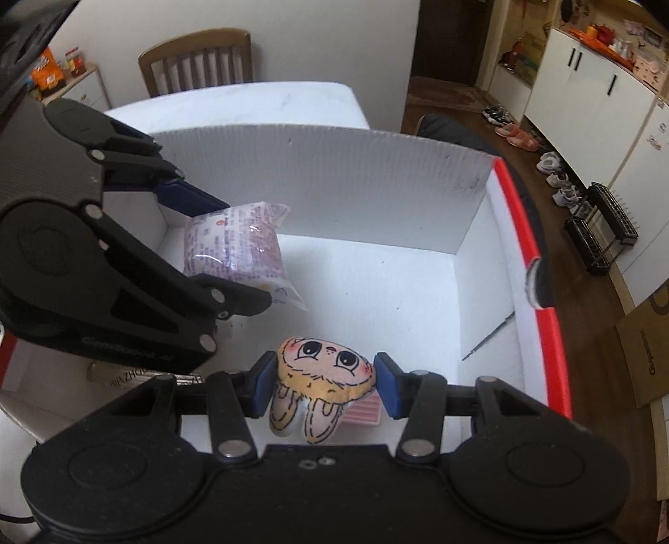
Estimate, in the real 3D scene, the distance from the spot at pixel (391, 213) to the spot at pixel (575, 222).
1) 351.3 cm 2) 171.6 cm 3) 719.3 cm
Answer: 2
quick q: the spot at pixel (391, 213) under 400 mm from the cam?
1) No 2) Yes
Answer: 2
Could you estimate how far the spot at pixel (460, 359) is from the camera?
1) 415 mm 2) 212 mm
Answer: 2
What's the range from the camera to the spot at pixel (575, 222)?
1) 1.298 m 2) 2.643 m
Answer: 1
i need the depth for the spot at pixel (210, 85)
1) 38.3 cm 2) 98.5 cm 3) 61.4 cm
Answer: 2
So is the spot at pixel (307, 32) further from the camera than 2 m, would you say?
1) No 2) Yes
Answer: 1
